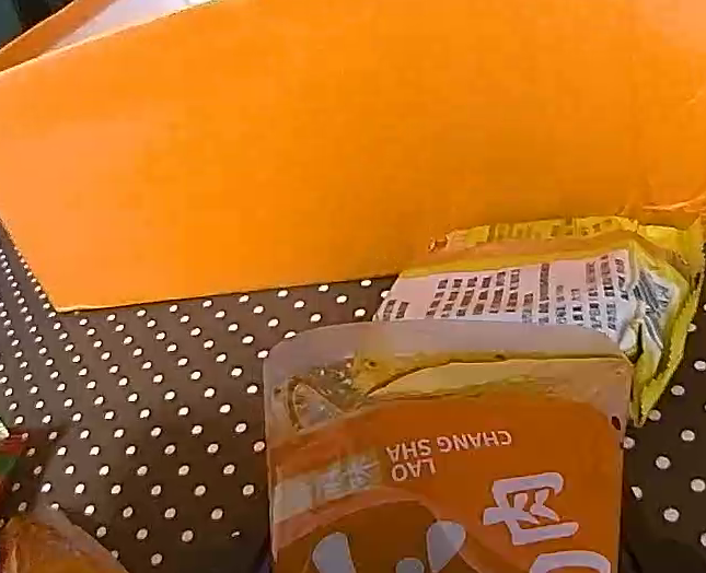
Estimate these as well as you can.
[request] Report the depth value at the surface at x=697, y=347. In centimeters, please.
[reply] approximately 18.0 centimeters
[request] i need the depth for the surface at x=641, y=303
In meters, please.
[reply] approximately 0.149 meters
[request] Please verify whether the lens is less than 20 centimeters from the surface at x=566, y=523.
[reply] yes
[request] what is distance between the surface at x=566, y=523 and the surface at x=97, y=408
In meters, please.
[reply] approximately 0.201 meters
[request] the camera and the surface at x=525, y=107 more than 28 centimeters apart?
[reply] no
